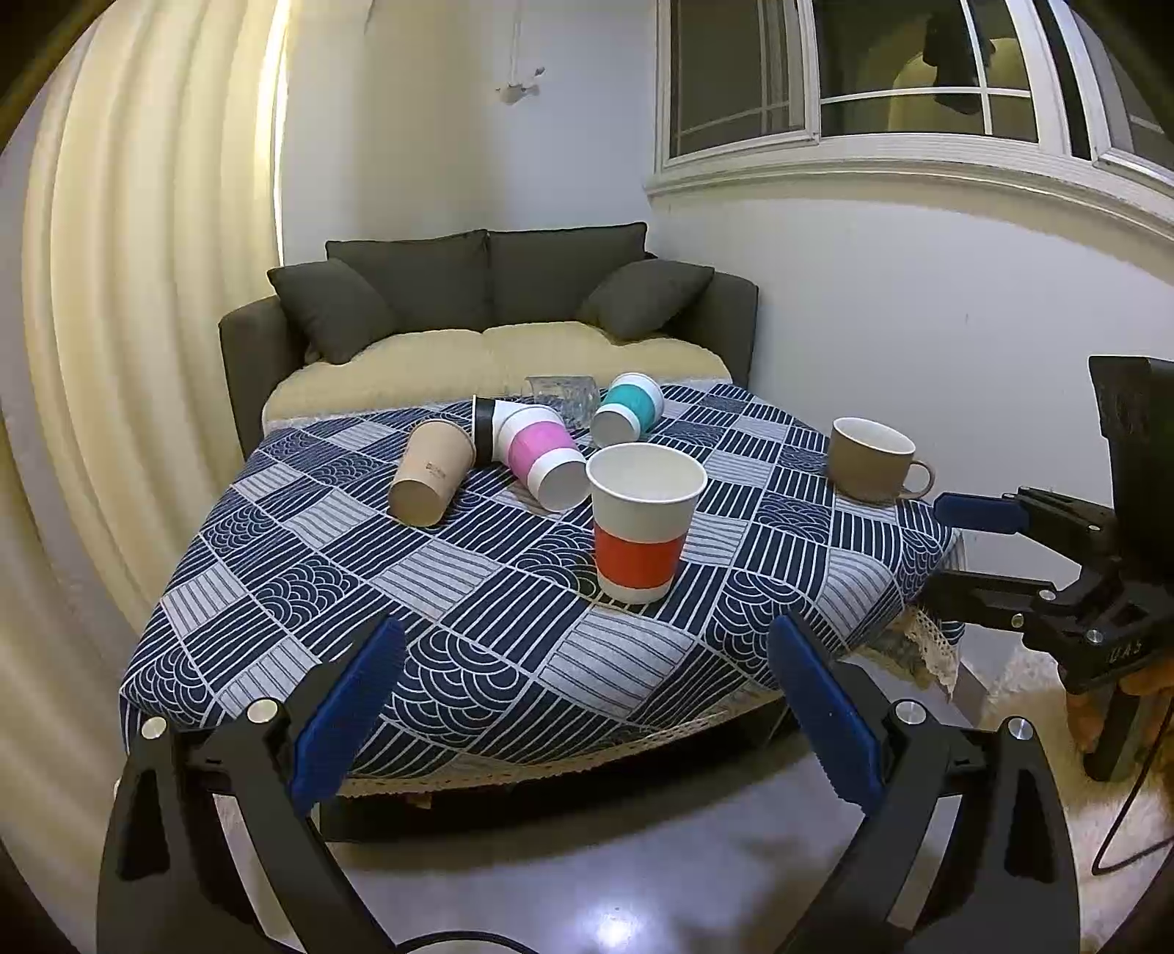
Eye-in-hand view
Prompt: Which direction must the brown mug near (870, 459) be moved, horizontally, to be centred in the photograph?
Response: left

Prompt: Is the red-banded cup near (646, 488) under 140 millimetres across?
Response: yes

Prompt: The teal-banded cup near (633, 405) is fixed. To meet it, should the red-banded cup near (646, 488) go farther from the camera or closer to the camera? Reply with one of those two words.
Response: farther

